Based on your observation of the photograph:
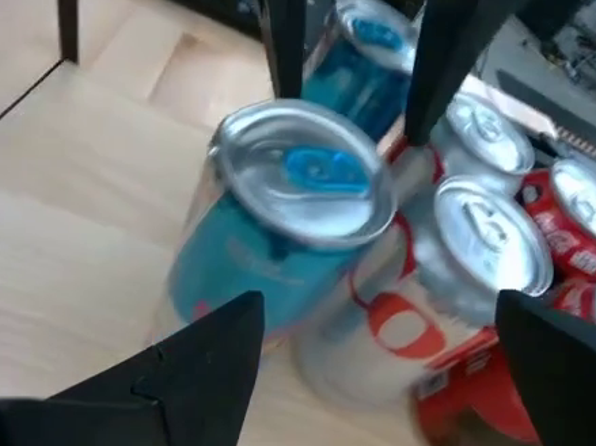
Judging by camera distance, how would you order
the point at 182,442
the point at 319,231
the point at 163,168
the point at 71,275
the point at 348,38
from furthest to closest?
1. the point at 163,168
2. the point at 71,275
3. the point at 348,38
4. the point at 319,231
5. the point at 182,442

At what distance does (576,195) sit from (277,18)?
167 millimetres

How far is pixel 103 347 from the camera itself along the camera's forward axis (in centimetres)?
21.7

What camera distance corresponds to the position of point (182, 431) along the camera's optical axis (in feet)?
0.218

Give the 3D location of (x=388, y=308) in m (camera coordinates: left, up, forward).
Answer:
(-0.036, -0.033, 0.168)

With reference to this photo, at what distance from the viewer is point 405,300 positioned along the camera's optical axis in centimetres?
16.2

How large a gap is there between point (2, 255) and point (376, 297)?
17.7 centimetres

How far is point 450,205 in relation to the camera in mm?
158

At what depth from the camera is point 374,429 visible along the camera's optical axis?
23.3 centimetres

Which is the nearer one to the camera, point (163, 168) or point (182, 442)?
point (182, 442)

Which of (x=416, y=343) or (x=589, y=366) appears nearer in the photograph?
(x=589, y=366)

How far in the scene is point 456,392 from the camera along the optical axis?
0.683 ft

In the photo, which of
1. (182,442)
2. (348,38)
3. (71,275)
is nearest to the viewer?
(182,442)

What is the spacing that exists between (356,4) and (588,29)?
4381mm

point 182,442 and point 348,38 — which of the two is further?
point 348,38

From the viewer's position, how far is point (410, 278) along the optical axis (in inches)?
6.22

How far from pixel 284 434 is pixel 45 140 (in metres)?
0.207

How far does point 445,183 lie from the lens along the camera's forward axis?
16.4 cm

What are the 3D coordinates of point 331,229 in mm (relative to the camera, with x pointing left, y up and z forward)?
(-9, -2, 118)

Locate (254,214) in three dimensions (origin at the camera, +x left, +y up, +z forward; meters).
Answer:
(0.011, 0.002, 0.114)

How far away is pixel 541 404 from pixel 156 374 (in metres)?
0.072

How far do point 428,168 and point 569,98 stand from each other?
3.659 metres

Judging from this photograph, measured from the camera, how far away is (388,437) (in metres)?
0.232
